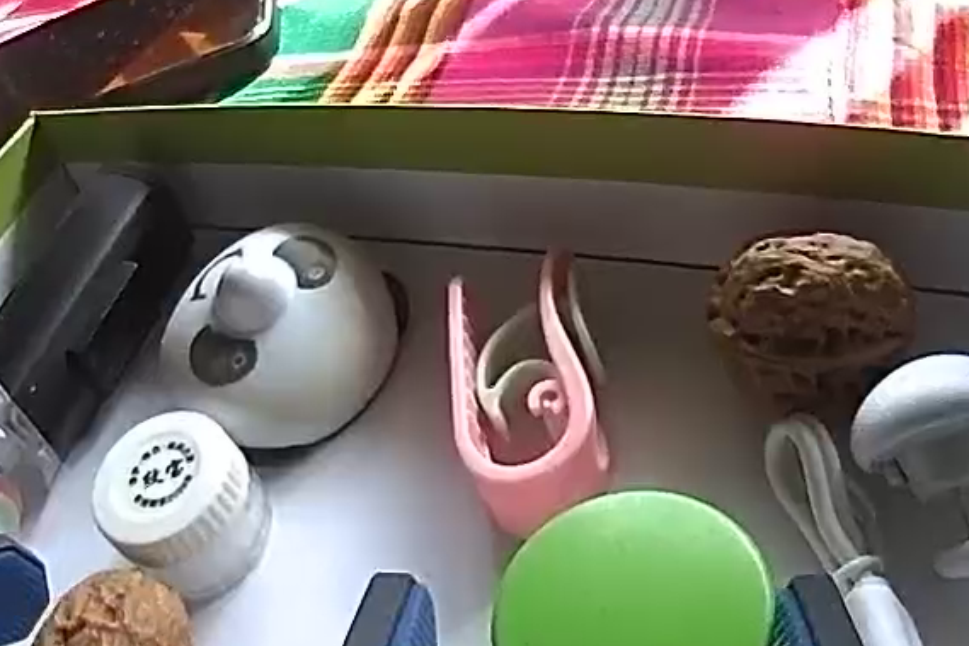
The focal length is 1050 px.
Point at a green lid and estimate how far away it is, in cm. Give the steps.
Pixel: (632, 609)
Endpoints: (493, 619), (768, 619)
Size in the image = 768 - 493 = 275 px
Real size ≈ 3.0 cm
Distance from the camera = focal length × real size / size in the image = 1050 × 3.0 / 275 = 11.5 cm
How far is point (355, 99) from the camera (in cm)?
25.1
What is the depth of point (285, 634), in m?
0.156
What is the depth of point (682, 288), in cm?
18.5
